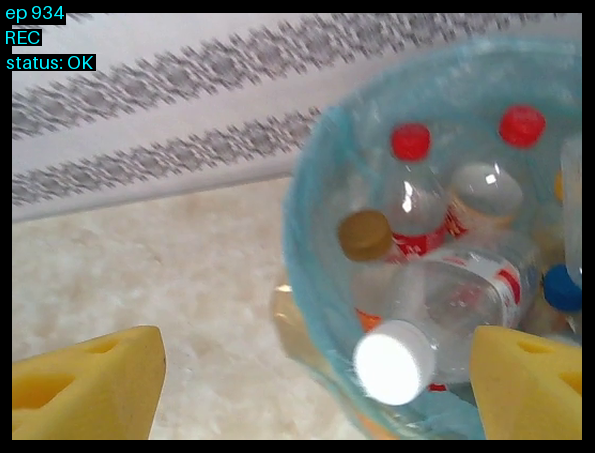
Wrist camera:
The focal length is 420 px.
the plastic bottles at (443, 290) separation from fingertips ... 14.7 centimeters
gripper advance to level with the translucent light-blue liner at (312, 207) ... 16.6 centimeters
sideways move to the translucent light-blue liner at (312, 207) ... Left by 0.1 centimeters
